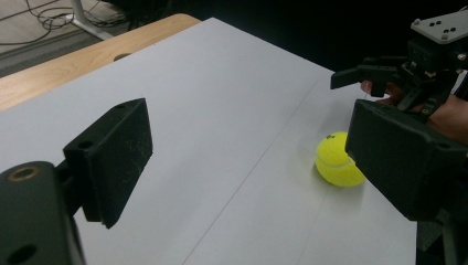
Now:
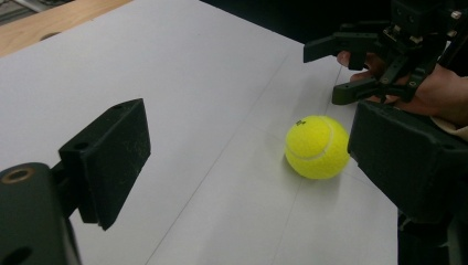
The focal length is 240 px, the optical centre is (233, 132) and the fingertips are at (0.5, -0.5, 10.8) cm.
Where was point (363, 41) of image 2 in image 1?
[384, 73]
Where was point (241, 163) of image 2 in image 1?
[276, 169]
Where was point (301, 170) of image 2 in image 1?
[329, 177]
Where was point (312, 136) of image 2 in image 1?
[339, 147]
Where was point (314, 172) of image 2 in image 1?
[340, 179]
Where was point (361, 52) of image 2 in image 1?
[382, 82]
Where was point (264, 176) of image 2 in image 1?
[296, 180]
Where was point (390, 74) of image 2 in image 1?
[406, 102]
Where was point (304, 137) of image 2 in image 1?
[332, 148]
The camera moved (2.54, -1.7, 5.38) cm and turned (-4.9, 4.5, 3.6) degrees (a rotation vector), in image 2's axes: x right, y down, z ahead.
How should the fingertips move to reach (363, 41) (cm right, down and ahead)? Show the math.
Same point in image 1: (384, 73)
Lens distortion: small
With the camera's turn undone = (384, 73) rotated by (4.9, -4.5, -3.6) degrees = (358, 45)
Parallax in x = 358 - 363 = -5 px, too small to triangulate
Depth ≈ 28.3 cm
Right of the camera ≈ 15.4 cm
Down from the camera ≈ -10.9 cm
Offset = (right, down, depth) - fingertips = (15.4, -10.9, 28.3) - (0.5, -0.5, 10.8) = (14.9, -10.4, 17.5) cm
Would closing now pinch that exact spot? no
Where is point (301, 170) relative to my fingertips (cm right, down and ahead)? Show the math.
Same point in image 1: (329, 177)
Lens distortion: small
With the camera's turn undone = (329, 177) rotated by (4.9, -4.5, -3.6) degrees = (309, 150)
Parallax in y = 150 - 170 = -20 px
Pixels from centre = 150 - 132 = 18 px
Depth = (focal length · move down - pixels from centre · move ahead) / parallax = (240 · (-1.7) - 18 · 5.38) / (-20) = (-408 - 96.84) / (-20) = -504.84 / (-20) = 25.2 cm
Right of the camera = (x - centre x) · depth / focal length = (301 - 233) · 25.2 / 240 = 7.1 cm
Down from the camera = (y - centre y) · depth / focal length = (170 - 132) · 25.2 / 240 = 4.0 cm
Offset = (right, down, depth) - fingertips = (7.1, 4.0, 25.2) - (0.5, -0.5, 10.8) = (6.6, 4.5, 14.4) cm
Would closing now pinch that exact spot? no
